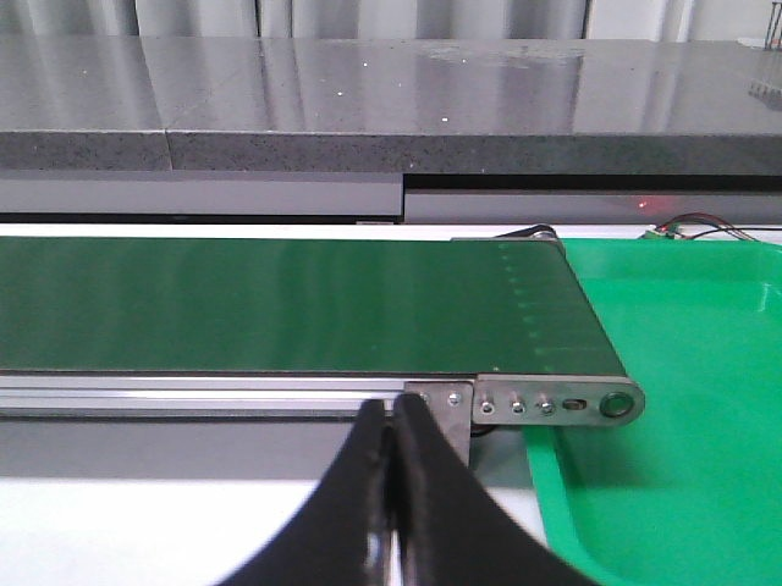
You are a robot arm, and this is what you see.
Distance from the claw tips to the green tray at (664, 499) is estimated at 0.245 metres.
